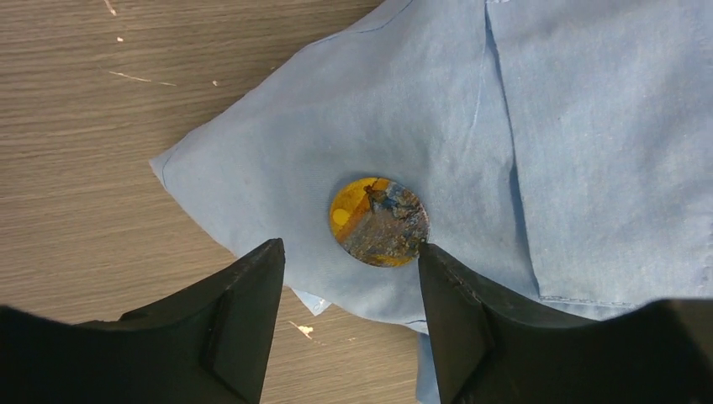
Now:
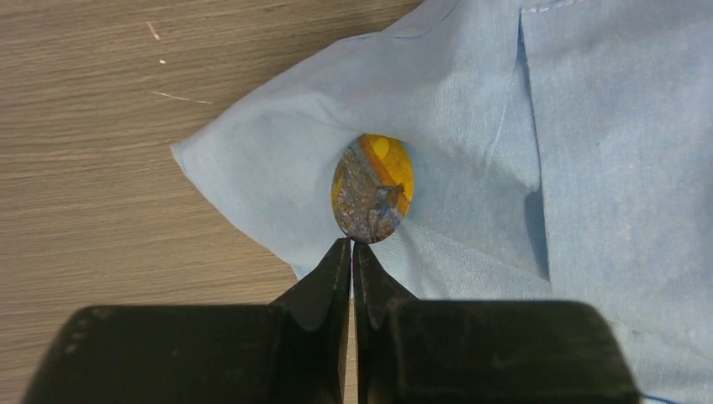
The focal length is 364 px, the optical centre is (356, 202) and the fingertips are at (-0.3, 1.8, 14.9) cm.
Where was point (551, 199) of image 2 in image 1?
[523, 168]
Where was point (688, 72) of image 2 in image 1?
[626, 54]
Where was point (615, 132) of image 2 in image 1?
[572, 107]
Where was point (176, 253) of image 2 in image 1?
[135, 246]
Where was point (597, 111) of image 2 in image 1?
[557, 90]
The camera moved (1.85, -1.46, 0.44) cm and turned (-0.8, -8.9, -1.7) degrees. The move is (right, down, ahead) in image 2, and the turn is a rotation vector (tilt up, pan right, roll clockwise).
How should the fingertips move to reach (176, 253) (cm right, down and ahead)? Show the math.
Same point in image 1: (135, 246)
Lens distortion: small
Without the rotation = (135, 246) rotated by (0.8, 8.9, 1.7) degrees = (205, 232)
Parallax in x = 205 - 176 = 29 px
Pixels from centre = 205 - 356 = -151 px
Depth = (focal length * move right - pixels from centre * move ahead) / parallax = (364 * 1.85 - (-151) * 0.44) / 29 = (673.4 - (-66.44)) / 29 = 739.84 / 29 = 25.5 cm
Right of the camera = (x - centre x) * depth / focal length = (176 - 356) * 25.5 / 364 = -12.6 cm
Down from the camera = (y - centre y) * depth / focal length = (253 - 202) * 25.5 / 364 = 3.6 cm
Offset = (right, down, depth) - fingertips = (-12.6, 3.6, 25.5) - (-0.3, 1.8, 14.9) = (-12.3, 1.8, 10.6) cm
Would the fingertips close on that exact spot? no
